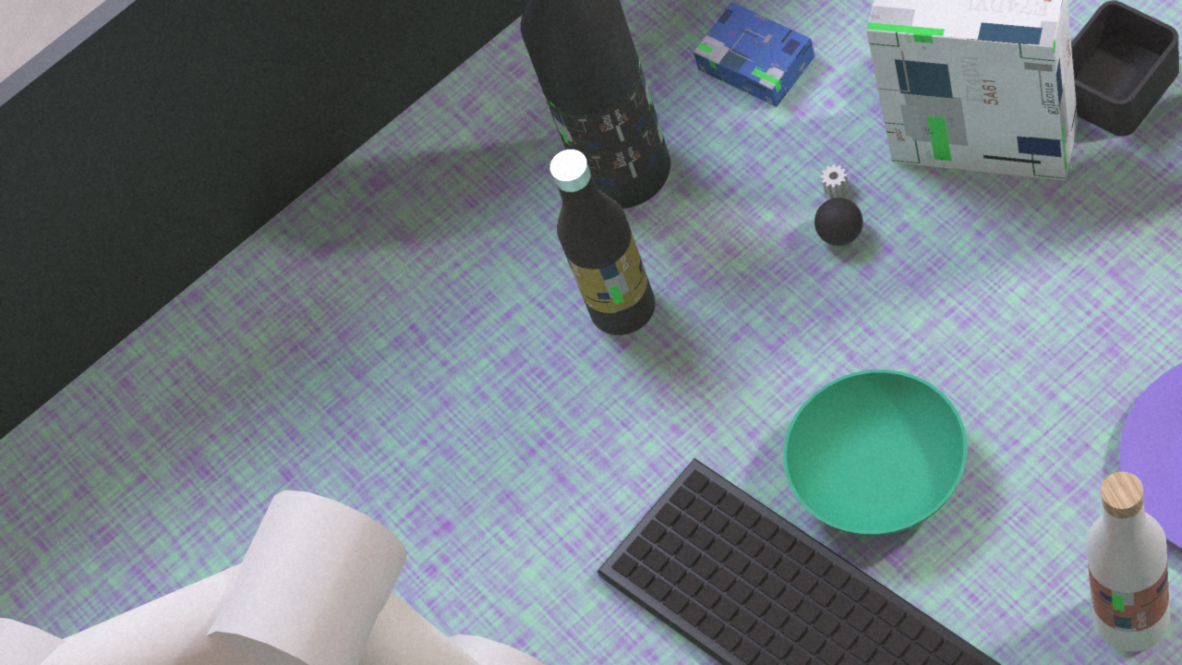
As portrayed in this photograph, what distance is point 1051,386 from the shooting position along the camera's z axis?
2.276 metres

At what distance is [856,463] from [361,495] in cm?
43.4

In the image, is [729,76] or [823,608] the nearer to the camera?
[823,608]

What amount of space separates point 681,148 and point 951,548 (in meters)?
0.477

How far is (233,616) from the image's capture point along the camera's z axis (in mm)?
1827

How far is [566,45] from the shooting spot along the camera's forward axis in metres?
2.247

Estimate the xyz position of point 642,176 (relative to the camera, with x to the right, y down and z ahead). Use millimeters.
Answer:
(46, -139, 2419)

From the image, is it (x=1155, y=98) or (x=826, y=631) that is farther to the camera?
(x=1155, y=98)

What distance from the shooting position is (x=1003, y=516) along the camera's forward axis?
2226 millimetres

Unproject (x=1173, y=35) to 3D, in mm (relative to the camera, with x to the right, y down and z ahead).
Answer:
(511, -260, 2367)

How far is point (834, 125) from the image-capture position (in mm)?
2450

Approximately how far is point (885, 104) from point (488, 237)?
0.388 m

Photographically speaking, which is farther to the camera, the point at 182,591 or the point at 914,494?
the point at 914,494

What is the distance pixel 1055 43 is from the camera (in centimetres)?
221.1

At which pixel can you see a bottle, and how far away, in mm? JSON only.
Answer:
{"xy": [1127, 568], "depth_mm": 2021}

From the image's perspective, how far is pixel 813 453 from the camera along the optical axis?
227.3 centimetres

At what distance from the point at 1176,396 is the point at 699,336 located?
41.5 centimetres

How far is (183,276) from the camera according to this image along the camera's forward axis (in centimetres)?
249.2

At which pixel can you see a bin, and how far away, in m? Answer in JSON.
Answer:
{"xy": [1122, 66], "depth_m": 2.415}
